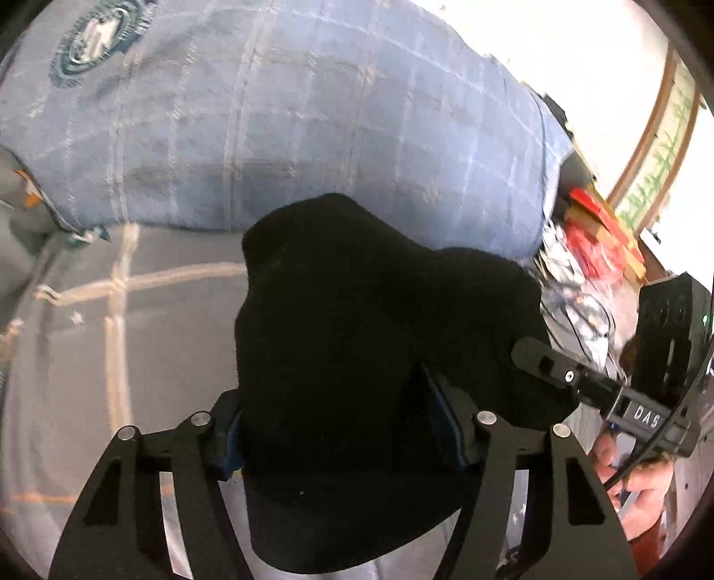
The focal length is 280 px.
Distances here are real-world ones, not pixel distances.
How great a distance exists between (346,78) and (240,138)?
16.1 centimetres

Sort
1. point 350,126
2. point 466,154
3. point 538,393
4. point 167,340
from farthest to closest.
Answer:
1. point 466,154
2. point 350,126
3. point 167,340
4. point 538,393

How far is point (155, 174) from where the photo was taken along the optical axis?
0.826 feet

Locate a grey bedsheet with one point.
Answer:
(112, 357)

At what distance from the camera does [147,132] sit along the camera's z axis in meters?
0.22

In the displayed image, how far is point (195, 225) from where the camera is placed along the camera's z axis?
0.32 m

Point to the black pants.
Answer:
(357, 312)

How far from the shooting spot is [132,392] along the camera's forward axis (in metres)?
0.15

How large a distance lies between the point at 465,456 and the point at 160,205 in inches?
14.66

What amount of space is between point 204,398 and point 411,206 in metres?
0.40

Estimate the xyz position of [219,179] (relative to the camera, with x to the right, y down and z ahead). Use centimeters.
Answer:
(-15.3, -13.8, 29.4)

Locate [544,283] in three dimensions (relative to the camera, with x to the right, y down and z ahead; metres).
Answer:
(0.526, -0.020, 0.585)

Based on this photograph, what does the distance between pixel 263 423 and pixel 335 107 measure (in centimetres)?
36.1

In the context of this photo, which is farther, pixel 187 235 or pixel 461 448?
pixel 187 235

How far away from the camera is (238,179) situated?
30.5 cm

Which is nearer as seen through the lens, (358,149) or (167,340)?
(167,340)

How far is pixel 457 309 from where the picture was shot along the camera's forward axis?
0.13 m

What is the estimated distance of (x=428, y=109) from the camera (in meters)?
0.35

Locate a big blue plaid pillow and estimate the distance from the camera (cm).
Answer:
(290,111), 28.5 cm

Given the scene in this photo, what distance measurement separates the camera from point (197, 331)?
0.21 m
